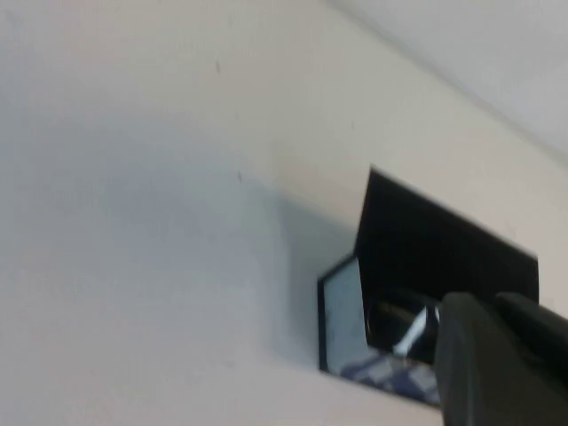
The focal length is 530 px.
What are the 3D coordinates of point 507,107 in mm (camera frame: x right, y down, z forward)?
(262, -130, 625)

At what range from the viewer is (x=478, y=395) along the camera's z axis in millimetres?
74

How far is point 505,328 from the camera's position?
9.4 cm

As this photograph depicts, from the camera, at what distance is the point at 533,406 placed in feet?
0.232

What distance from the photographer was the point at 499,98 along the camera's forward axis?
618 mm

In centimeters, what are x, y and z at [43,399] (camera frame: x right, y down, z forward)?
(-8.7, 6.6, 19.9)

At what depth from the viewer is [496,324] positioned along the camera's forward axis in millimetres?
95

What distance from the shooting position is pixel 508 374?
0.079 m

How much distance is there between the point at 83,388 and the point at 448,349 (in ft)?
0.506

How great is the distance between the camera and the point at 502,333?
0.092 meters

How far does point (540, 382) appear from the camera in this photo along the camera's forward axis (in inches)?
3.06

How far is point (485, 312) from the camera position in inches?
3.96

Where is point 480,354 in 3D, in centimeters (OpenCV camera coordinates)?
(3.1, 2.1, 8.5)
